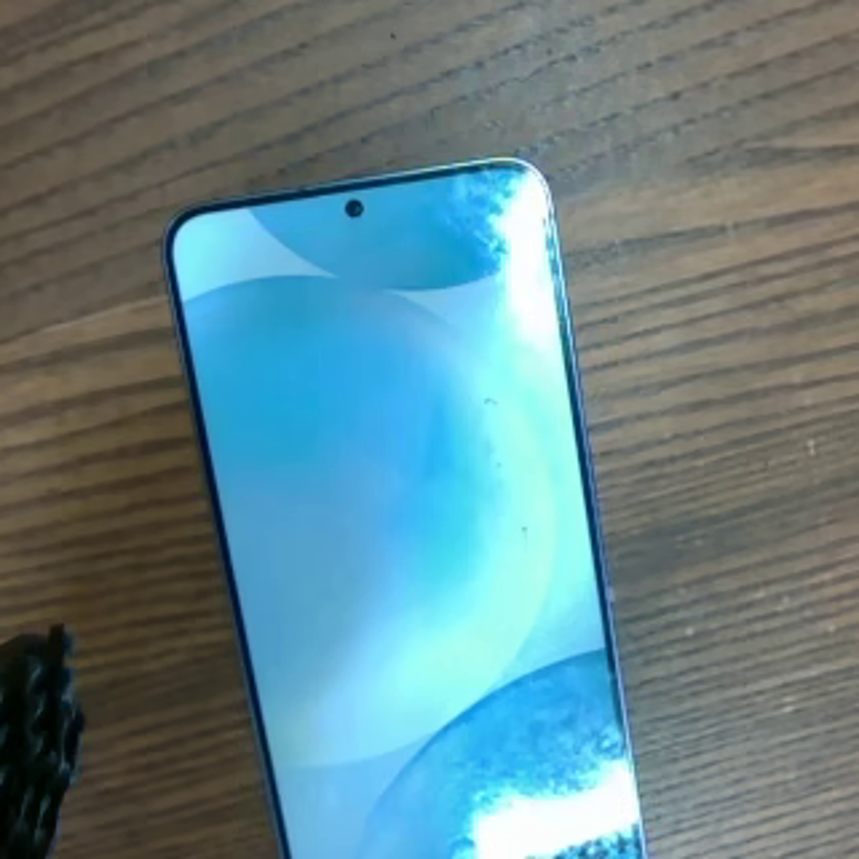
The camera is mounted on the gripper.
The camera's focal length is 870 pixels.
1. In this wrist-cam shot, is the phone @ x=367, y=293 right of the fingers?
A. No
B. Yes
A
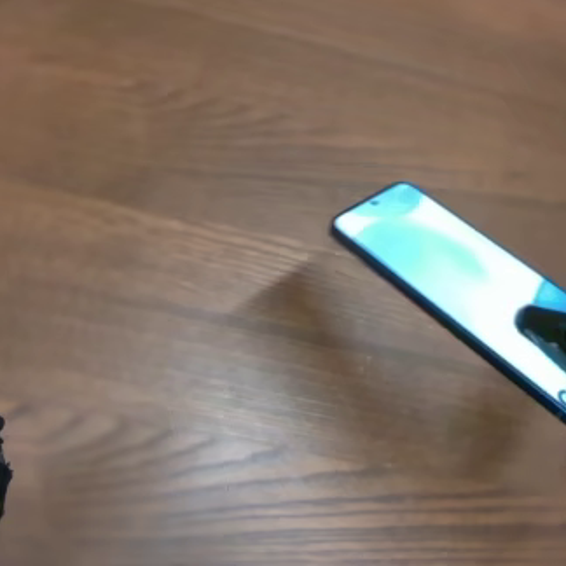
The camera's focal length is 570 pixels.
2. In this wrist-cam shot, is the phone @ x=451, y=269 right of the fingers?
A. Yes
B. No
A
